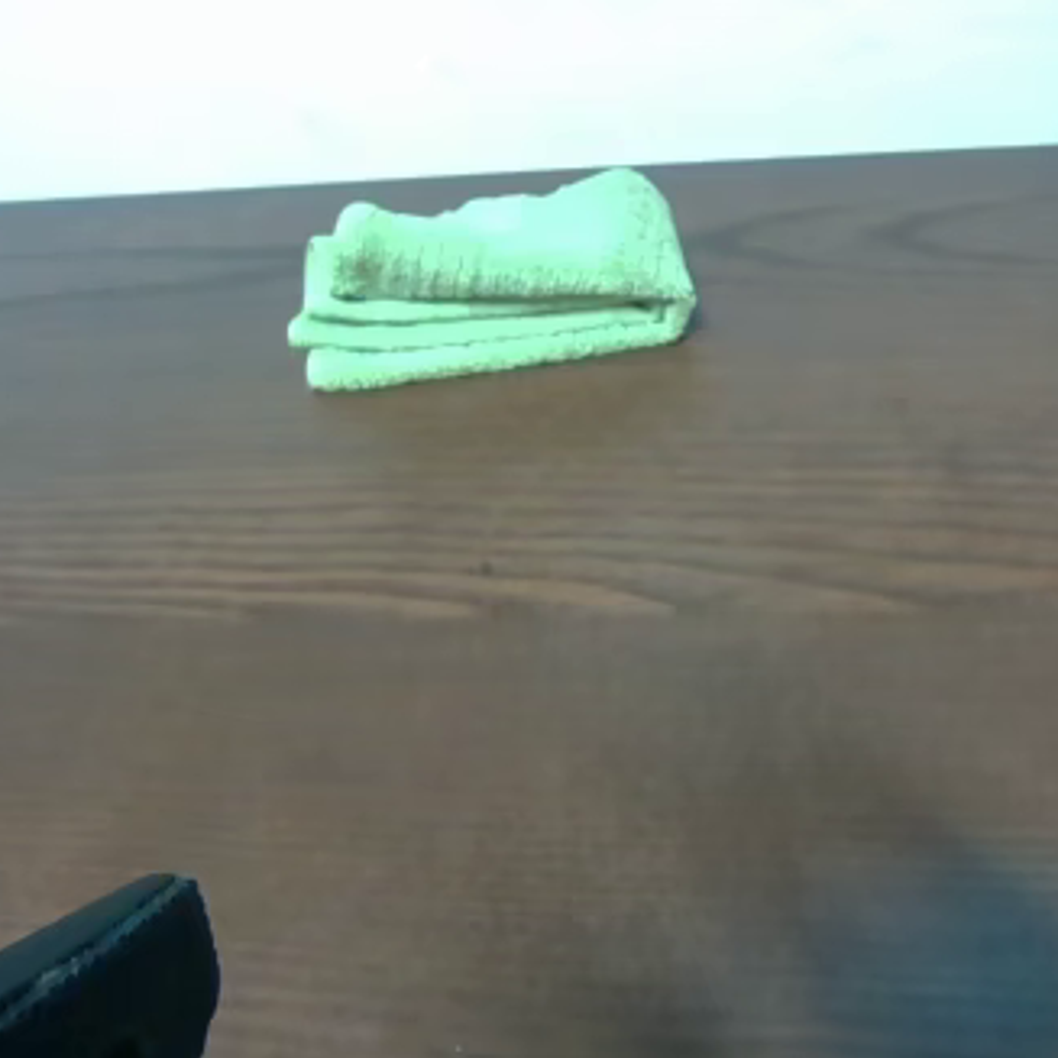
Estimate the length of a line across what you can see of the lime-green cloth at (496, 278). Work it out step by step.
Real size ≈ 15.3 cm
Edge pixels: (304, 304), (679, 254)
Size in the image = √((679 - 304)² + (304 - 254)²) = 378 px
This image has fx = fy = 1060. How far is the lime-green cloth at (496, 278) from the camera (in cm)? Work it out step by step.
Depth = focal length · real size / size in the image = 1060 · 15.3 / 378 = 42.9 cm
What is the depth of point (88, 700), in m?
0.313
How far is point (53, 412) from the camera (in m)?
0.436
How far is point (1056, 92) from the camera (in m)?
0.582
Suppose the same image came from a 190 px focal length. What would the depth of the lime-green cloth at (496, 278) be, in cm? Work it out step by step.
Depth = focal length · real size / size in the image = 190 · 15.3 / 378 = 7.7 cm
